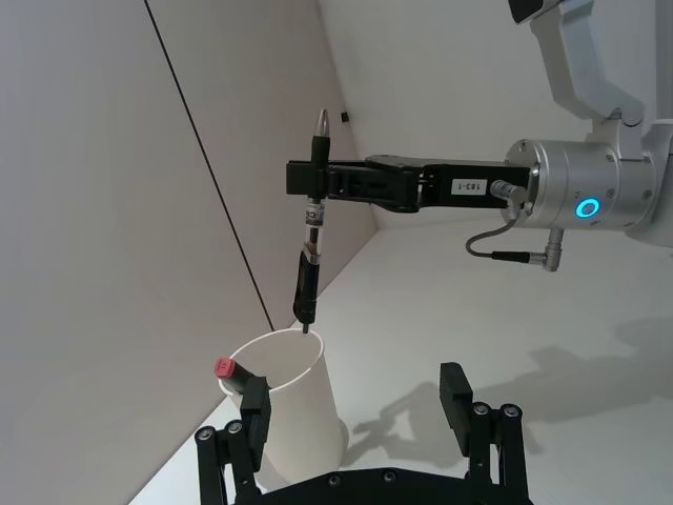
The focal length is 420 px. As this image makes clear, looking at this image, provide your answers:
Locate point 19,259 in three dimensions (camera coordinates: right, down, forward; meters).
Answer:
(-0.260, 0.011, 0.335)

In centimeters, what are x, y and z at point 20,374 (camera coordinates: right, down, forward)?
(-25.4, 10.2, 32.8)

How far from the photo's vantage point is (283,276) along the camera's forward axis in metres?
0.642

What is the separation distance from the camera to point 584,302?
1.618 ft

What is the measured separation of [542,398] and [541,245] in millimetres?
349

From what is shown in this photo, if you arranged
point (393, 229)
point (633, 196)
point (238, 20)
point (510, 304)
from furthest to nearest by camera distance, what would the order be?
point (393, 229) → point (238, 20) → point (510, 304) → point (633, 196)

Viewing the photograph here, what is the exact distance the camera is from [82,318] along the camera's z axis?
37.4cm

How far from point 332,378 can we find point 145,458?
21.2cm

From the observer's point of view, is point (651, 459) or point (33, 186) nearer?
point (651, 459)

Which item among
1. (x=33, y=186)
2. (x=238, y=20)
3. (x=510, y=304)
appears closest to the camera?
(x=33, y=186)

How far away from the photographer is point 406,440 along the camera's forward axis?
37.4 centimetres

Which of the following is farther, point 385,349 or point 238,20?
point 238,20

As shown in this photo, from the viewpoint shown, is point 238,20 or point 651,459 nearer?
point 651,459

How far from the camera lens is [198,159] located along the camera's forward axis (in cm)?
51.5

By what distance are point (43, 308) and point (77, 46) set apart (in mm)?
249

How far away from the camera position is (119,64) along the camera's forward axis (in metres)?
0.432

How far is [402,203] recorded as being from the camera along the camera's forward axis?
9.46 inches

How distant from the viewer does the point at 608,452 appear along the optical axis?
12.18 inches

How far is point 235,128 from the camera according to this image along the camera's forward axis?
57.8 centimetres

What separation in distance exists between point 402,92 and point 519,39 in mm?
216

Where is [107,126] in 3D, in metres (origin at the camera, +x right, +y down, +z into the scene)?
(-0.232, -0.120, 0.414)

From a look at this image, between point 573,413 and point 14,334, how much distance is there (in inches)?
18.29

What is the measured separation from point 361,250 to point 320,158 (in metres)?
0.612
